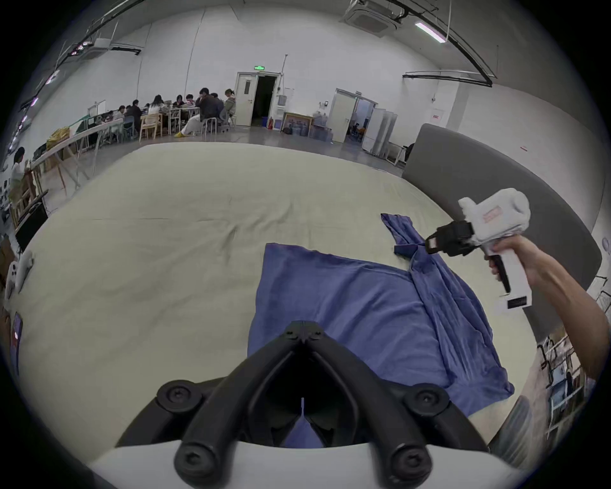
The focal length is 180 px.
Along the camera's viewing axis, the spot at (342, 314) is 257 millimetres out.
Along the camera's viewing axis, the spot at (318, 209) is 494 millimetres out.
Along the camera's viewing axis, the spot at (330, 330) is 234 millimetres out.
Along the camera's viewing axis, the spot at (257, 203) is 449 millimetres out.
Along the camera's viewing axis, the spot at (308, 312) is 250 millimetres out.
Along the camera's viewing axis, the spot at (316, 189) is 603 millimetres out.
